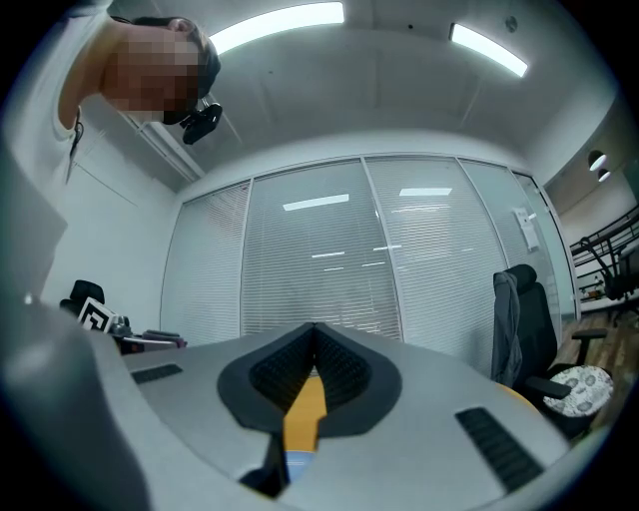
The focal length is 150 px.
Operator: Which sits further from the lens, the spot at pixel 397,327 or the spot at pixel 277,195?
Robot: The spot at pixel 277,195
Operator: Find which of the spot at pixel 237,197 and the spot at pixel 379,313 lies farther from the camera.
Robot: The spot at pixel 237,197
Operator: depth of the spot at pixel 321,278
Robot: 0.990 m
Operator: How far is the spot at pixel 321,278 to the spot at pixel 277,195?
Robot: 0.847 m
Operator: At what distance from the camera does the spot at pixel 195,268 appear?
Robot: 1.175 m
